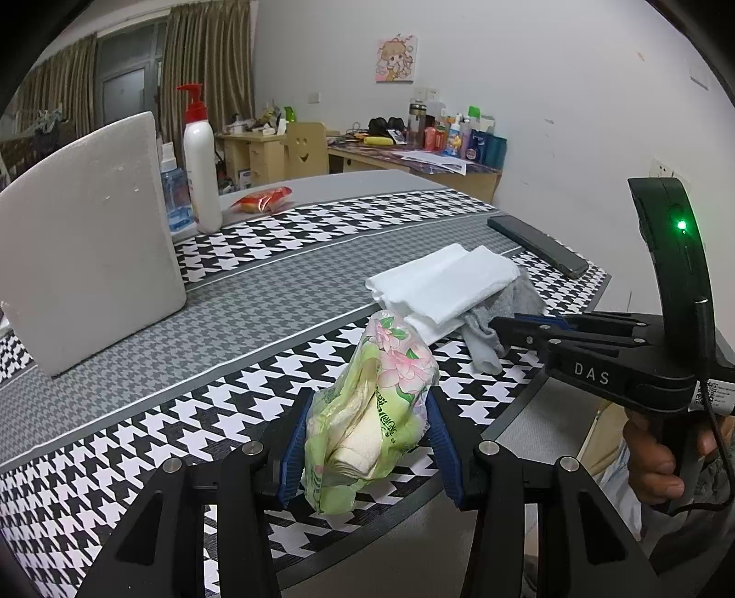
Q: Which is nearer to us in this shot, the black-and-white houndstooth table cover @ (138, 433) or pixel (305, 169)? Return JSON.
A: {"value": "black-and-white houndstooth table cover @ (138, 433)"}
Q: Are the camera and pixel (433, 273) separated by more than 30 centimeters? Return JSON.
A: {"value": false}
Q: Pixel (372, 537) from the black-and-white houndstooth table cover @ (138, 433), distance? Use cm. Return JSON.
A: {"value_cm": 14.3}
